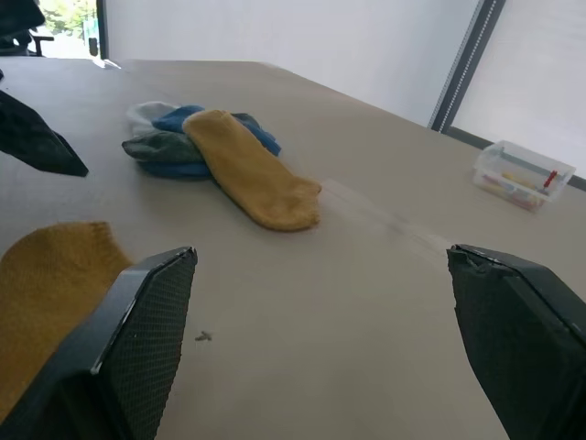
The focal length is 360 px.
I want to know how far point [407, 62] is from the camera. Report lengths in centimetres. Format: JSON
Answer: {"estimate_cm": 82}
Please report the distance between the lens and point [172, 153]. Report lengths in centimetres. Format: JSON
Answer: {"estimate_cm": 32}
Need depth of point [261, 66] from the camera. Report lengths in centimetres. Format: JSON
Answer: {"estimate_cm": 81}
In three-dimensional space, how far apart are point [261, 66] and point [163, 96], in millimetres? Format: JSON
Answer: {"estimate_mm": 362}
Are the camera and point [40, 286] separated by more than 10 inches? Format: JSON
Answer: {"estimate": false}
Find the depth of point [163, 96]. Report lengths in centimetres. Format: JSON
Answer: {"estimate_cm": 52}
